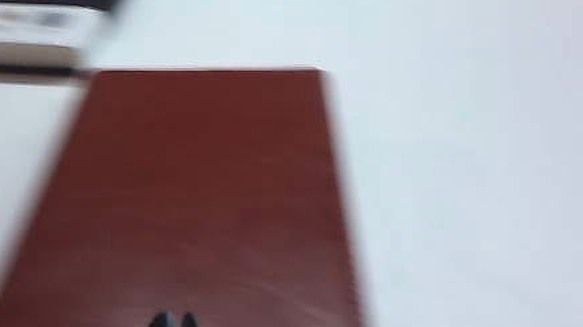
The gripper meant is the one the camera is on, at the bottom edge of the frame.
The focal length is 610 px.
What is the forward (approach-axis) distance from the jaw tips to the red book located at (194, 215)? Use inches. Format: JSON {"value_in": 5.3}
